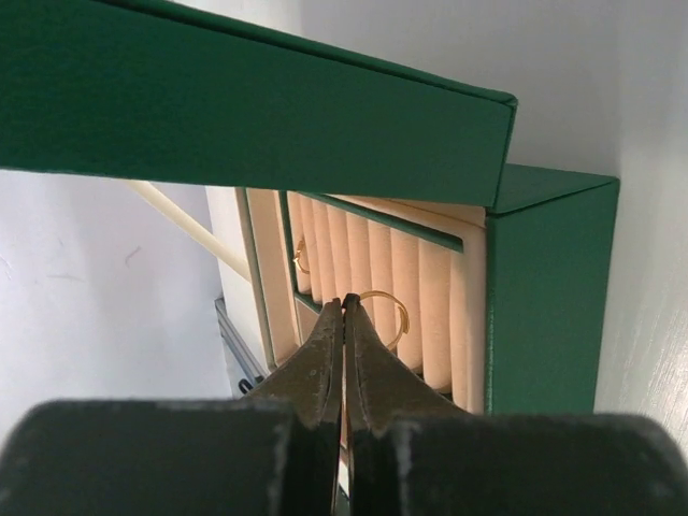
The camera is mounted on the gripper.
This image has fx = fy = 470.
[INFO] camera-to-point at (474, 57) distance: 0.187 metres
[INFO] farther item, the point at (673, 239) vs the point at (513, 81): the point at (513, 81)
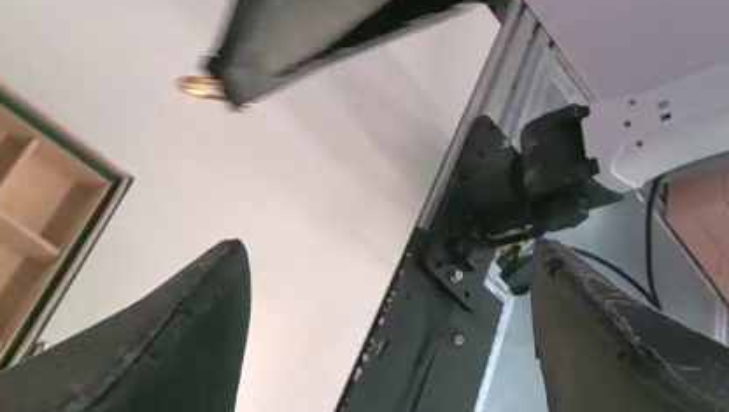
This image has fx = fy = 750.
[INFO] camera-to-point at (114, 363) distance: 0.088 metres
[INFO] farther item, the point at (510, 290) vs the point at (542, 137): the point at (510, 290)
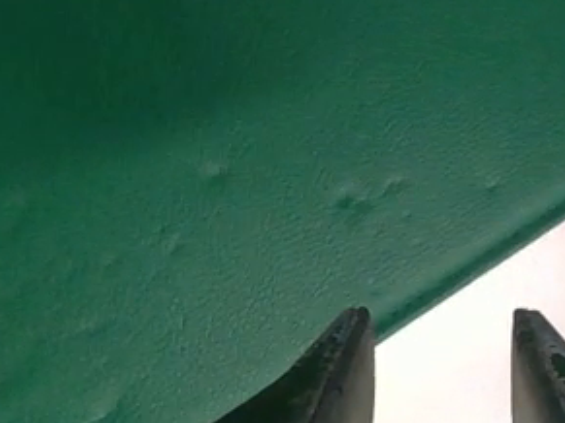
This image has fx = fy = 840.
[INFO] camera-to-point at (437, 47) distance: 0.197 metres
